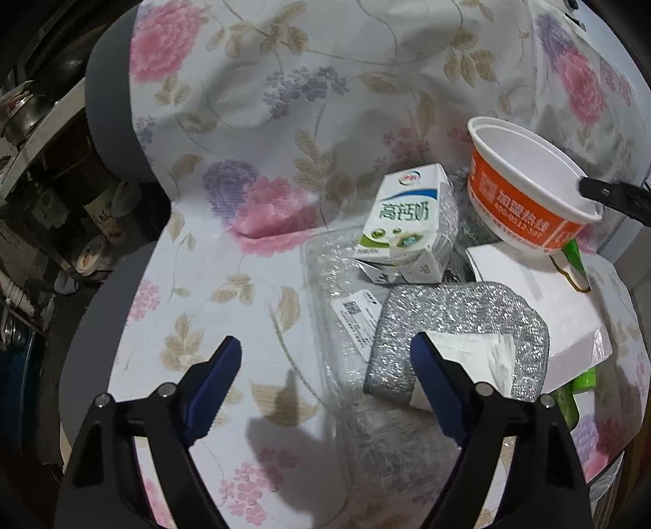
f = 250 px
[request] How far does the orange-and-white paper bowl at pixel column 525, row 191 lie from the point of view of this shot? Roughly is fine.
[reply] About 12 centimeters
[request] Estimate the real-world distance between the floral cloth at pixel column 285, row 122 and the orange-and-white paper bowl at pixel column 525, row 191. Roughly is fine.
[reply] About 20 centimeters
[request] For this image, determine the depth of the white tissue at pixel column 484, row 354. Roughly is fine.
[reply] About 13 centimeters
[request] Estimate the distance between the camera and the floral cloth at pixel column 285, row 122. Roughly is fine.
[reply] About 20 centimeters
[request] Along the viewing direction, how far away is the green-and-white milk carton at pixel column 407, row 220? Roughly is fine.
[reply] About 20 centimeters
[request] I'm trying to tell which is farther from the camera, the point at column 263, row 455 or the point at column 279, row 91.
[reply] The point at column 279, row 91
[request] The point at column 276, row 84 further away than the point at column 437, row 398?
[reply] Yes
[request] How far into the scene is the point at column 509, row 142, counting from the camera? Roughly is fine.
[reply] About 18 centimeters
